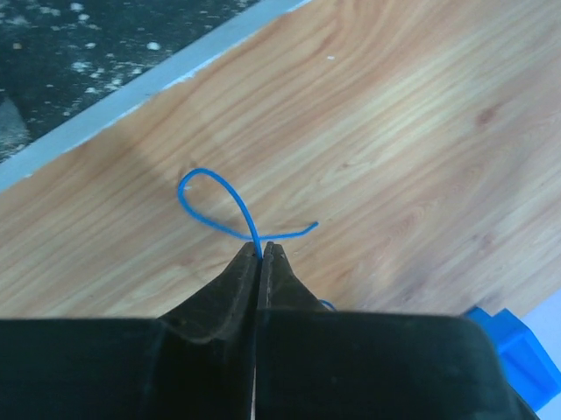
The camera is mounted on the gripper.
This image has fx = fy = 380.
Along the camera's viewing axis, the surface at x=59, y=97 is 11.5 cm out.
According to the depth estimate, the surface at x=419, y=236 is 27.3 cm from the camera.
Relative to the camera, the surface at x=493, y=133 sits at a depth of 23.6 cm.
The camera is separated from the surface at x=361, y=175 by 19.5 cm.
